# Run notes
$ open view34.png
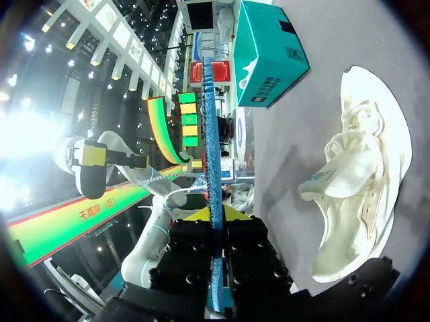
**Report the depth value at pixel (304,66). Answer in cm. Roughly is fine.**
25

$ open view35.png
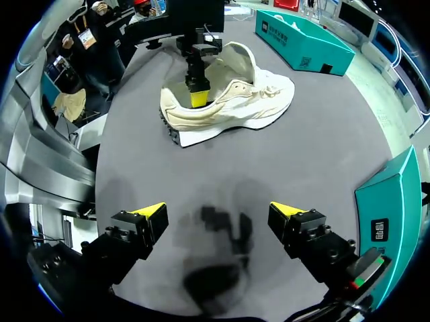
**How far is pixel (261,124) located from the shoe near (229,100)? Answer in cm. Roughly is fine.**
10

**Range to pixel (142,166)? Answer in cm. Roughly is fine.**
27

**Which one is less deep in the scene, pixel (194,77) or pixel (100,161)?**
pixel (194,77)

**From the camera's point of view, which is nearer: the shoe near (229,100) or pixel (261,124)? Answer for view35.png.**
shoe near (229,100)

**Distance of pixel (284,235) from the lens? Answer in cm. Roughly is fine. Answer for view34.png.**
41

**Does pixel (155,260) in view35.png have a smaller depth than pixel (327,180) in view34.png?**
No

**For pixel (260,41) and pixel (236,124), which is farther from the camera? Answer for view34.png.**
pixel (236,124)

